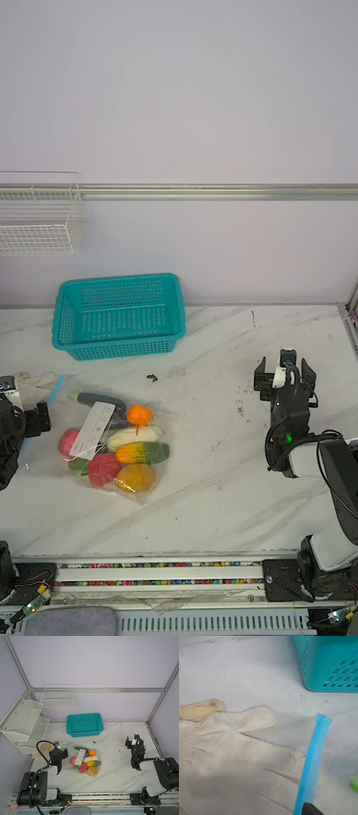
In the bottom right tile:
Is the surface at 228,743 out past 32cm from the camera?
No
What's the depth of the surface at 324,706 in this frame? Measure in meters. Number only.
0.239
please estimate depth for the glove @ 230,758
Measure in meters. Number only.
0.161
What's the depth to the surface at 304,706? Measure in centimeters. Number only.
23.4
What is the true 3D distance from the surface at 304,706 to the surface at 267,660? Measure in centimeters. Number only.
11.5
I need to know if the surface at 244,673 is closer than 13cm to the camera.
No
